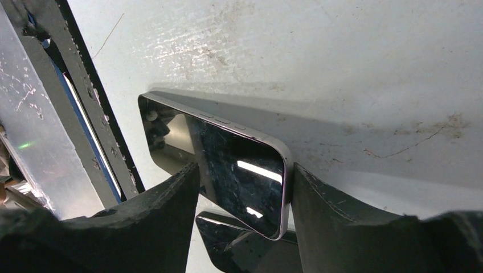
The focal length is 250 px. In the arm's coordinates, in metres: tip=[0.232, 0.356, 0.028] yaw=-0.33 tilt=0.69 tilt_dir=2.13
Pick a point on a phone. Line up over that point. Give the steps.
Phone: pixel (242, 157)
Spot straight below the gripper: (242, 166)
Gap right in the image ≈ 0.001 m
Gap up in the image ≈ 0.007 m
Image right, in the arm's axes = (cos(yaw), sin(yaw)) = (cos(-0.33), sin(-0.33)) = (0.946, -0.324)
Image up, in the arm's axes = (-sin(yaw), cos(yaw)) = (0.324, 0.946)
Move = gap right × image right + gap up × image up = 0.001 × (0.946, -0.324) + 0.007 × (0.324, 0.946) = (0.003, 0.006) m
New position = tip + move = (0.232, 0.356) + (0.003, 0.006) = (0.235, 0.362) m
Length of the move = √(0.003² + 0.006²) = 0.007 m
Lined up to begin with (within 0.02 m)? 0.007 < 0.02, so yes
